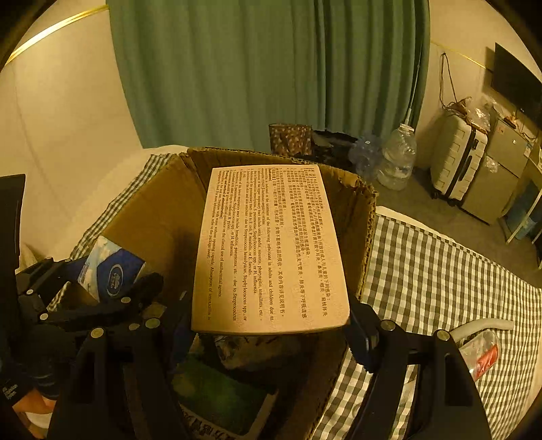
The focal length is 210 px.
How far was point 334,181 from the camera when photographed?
0.18 metres

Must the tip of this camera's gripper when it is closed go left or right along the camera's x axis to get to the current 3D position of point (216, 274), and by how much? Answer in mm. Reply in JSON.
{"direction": "left", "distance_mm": 27}

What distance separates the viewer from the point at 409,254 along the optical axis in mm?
267

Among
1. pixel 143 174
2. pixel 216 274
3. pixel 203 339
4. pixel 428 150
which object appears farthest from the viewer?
pixel 428 150

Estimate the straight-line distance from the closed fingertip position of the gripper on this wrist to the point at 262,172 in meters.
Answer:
0.07

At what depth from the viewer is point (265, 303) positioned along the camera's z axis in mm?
90

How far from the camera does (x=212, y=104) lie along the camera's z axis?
2.536ft

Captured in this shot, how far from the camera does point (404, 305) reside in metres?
0.22

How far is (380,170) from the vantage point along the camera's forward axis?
4.107 ft

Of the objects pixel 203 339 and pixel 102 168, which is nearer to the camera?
pixel 203 339

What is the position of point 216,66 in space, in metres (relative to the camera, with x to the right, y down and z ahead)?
(-0.230, -0.691, 0.680)

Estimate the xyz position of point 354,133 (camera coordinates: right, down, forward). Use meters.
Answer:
(0.789, -0.873, 1.705)

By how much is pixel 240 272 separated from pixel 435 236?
34.1cm

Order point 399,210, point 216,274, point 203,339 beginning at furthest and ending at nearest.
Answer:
1. point 399,210
2. point 203,339
3. point 216,274

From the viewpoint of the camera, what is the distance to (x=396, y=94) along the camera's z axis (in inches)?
48.07

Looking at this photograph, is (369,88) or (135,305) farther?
(369,88)

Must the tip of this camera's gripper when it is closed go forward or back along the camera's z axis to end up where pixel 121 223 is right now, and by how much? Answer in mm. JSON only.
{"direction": "forward", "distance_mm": 53}

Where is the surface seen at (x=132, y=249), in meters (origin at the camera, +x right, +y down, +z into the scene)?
(-0.158, 0.025, 0.201)

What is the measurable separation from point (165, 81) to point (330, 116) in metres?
1.55

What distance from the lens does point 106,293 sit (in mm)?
119

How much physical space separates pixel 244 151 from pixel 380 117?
1.80 m

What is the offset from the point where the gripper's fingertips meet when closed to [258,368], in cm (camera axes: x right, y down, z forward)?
(-1.1, 8.9, 2.6)

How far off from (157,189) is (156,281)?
0.12 m

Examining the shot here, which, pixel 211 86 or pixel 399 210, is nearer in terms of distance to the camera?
pixel 211 86

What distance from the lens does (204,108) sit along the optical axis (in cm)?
75.9

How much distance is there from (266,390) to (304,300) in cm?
10.8
